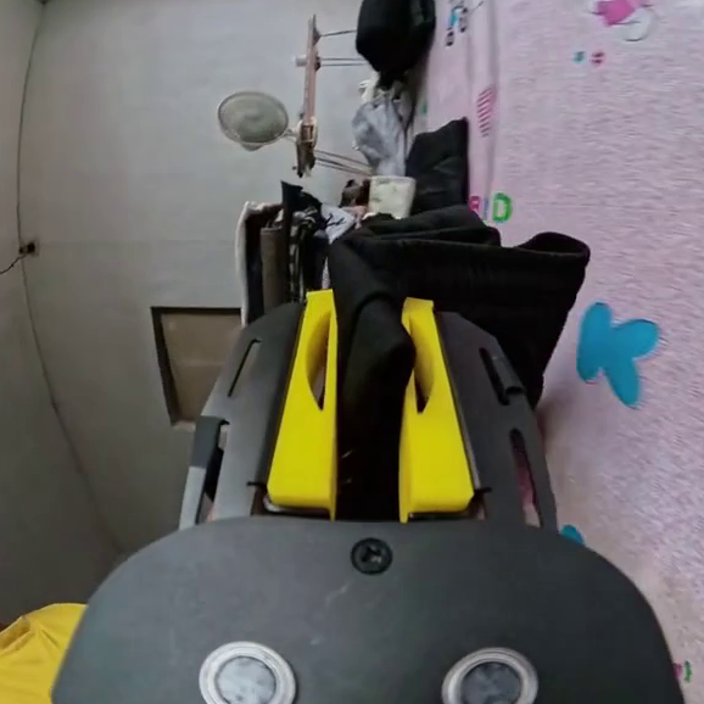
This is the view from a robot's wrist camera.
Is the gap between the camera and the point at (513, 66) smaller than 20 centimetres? no
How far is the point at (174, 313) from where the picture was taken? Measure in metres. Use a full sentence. The distance between the lens and the point at (174, 313) is 2.108 metres.
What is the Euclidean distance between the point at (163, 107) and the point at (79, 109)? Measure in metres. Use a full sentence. The point at (163, 107) and the point at (79, 109) sit about 0.705 metres from each other.
